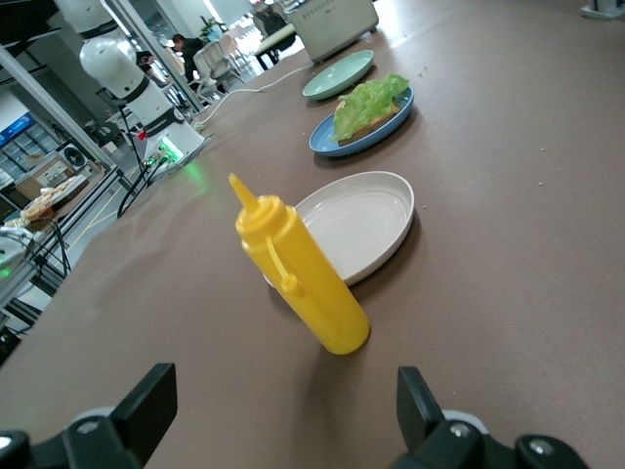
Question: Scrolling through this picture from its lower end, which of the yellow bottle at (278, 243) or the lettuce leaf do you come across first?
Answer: the yellow bottle

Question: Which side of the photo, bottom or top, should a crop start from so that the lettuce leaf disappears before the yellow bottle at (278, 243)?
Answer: top

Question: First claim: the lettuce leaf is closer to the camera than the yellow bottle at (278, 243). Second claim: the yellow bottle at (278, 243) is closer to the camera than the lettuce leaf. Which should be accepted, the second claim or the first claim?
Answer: the second claim

